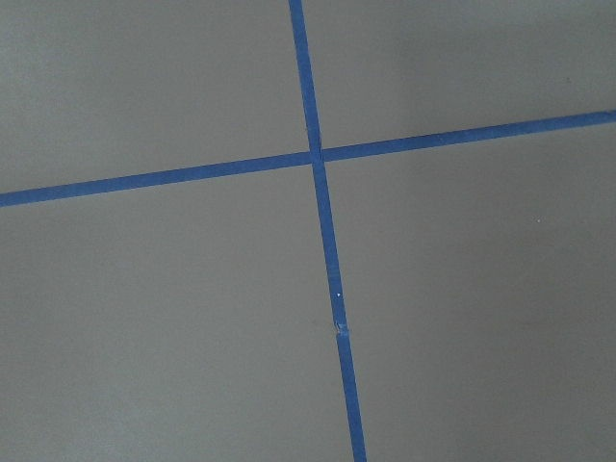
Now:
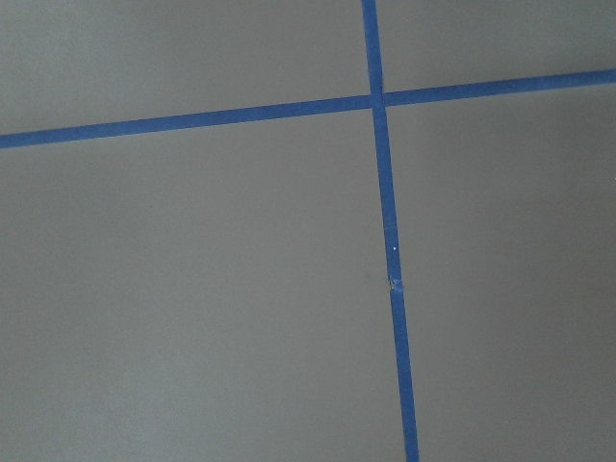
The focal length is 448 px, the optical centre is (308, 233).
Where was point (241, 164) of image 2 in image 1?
[189, 220]
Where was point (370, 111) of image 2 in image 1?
[309, 166]
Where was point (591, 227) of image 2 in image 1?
[519, 267]
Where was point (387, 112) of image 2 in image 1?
[326, 167]
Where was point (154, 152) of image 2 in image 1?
[104, 212]
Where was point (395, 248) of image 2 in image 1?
[339, 294]
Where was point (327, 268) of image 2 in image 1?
[276, 316]
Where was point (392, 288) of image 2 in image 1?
[338, 332]
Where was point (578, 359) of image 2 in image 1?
[515, 390]
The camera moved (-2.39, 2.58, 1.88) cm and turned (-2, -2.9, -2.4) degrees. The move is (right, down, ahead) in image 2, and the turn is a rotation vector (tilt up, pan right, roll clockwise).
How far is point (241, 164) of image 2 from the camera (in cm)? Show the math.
Same point in image 1: (189, 220)
Lens distortion: small
With the camera's turn undone = (189, 220) rotated by (2, 2.9, 2.4) degrees = (214, 200)
Disparity in y = 200 - 164 = 36 px
Pixels from centre = 200 - 233 = -33 px
Depth = (focal length * move down - pixels from centre * move ahead) / disparity = (448 * 2.58 - (-33) * 1.88) / 36 = (1155.84 - (-62.04)) / 36 = 1217.88 / 36 = 33.8 cm
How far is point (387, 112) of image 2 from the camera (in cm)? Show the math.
Same point in image 1: (326, 167)
Lens distortion: small
With the camera's turn undone = (326, 167) rotated by (2, 2.9, 2.4) degrees = (352, 152)
Disparity in y = 152 - 112 = 40 px
Pixels from centre = 152 - 233 = -81 px
Depth = (focal length * move down - pixels from centre * move ahead) / disparity = (448 * 2.58 - (-81) * 1.88) / 40 = (1155.84 - (-152.28)) / 40 = 1308.12 / 40 = 32.7 cm
